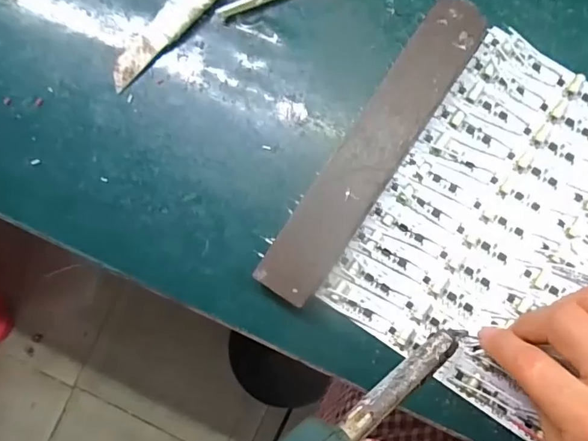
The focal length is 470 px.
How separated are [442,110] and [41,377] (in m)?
1.077

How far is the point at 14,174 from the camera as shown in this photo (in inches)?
12.58

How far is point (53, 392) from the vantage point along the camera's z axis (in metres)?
1.051

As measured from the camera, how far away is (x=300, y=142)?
0.296 m

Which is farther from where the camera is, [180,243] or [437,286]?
[180,243]

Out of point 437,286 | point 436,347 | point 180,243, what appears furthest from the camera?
point 180,243

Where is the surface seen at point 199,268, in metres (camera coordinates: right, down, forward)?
(-0.055, 0.030, 0.292)

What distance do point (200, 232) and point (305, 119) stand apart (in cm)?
9.4

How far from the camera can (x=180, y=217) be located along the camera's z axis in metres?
0.300

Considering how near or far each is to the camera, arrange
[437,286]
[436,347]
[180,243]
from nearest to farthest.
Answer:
[436,347]
[437,286]
[180,243]

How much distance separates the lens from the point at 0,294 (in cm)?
106.7

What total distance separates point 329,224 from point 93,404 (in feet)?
3.185

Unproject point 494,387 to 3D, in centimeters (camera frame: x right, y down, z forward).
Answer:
(11.4, 9.5, 24.9)

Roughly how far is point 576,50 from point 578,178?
0.263 feet

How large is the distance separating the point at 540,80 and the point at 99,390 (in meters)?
1.041

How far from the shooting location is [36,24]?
340 millimetres

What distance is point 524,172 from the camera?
271 mm

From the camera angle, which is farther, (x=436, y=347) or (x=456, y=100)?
(x=456, y=100)

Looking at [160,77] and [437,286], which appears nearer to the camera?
[437,286]

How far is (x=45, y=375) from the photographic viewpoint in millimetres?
1057

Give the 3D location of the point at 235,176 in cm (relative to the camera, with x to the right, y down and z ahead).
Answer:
(-3.4, -2.5, 30.1)

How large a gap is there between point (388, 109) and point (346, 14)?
0.251ft

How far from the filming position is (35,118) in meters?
0.324
